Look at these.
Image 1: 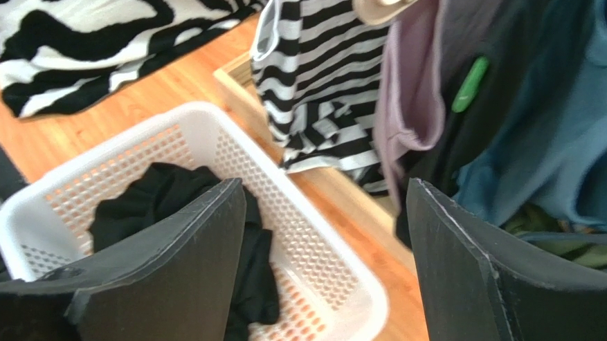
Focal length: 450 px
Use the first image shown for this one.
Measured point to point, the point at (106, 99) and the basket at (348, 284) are 46.7 cm apart.
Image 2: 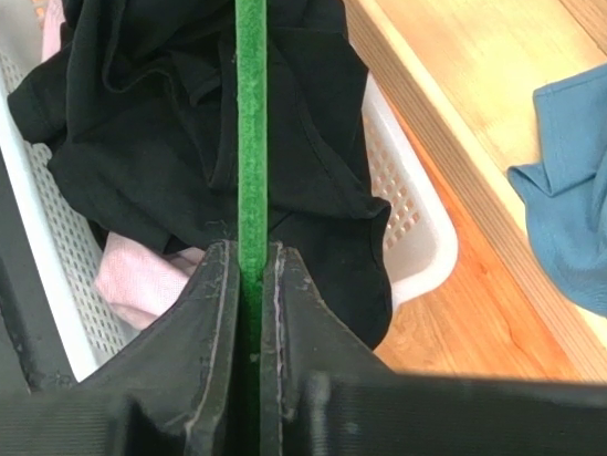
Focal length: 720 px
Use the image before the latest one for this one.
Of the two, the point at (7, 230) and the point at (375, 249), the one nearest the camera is the point at (7, 230).
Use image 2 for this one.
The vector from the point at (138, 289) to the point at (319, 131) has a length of 16.3 cm.
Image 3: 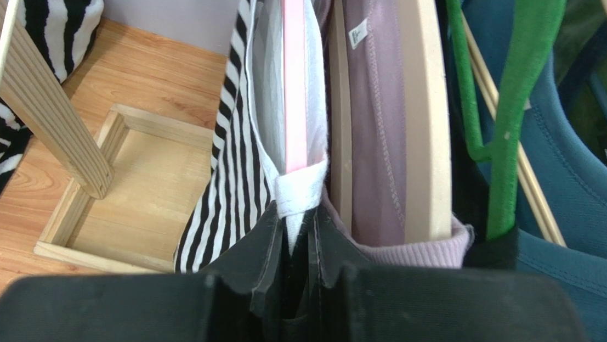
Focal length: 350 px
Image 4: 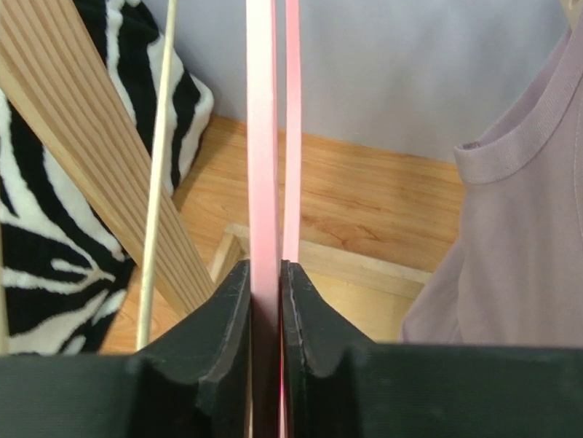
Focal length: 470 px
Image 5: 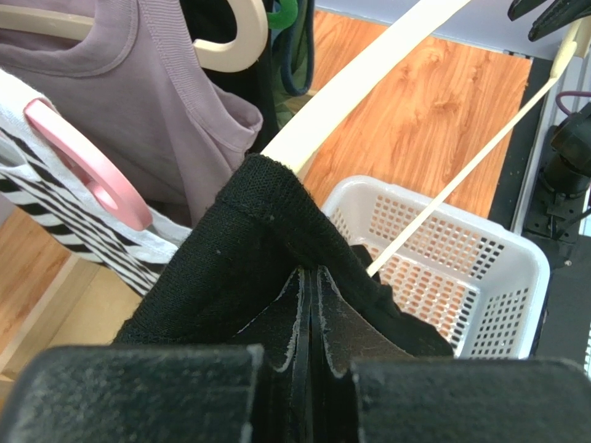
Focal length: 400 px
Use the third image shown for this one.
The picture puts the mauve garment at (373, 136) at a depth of 17.2 cm.
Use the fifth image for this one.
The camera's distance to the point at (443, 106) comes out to 67.3 cm.
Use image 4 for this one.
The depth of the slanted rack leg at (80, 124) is 22.3 cm.
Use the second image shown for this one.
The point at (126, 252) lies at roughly 48.0 cm from the camera.
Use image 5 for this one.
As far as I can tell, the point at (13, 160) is 28.4 cm from the camera.
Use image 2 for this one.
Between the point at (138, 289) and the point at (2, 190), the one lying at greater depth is the point at (2, 190).
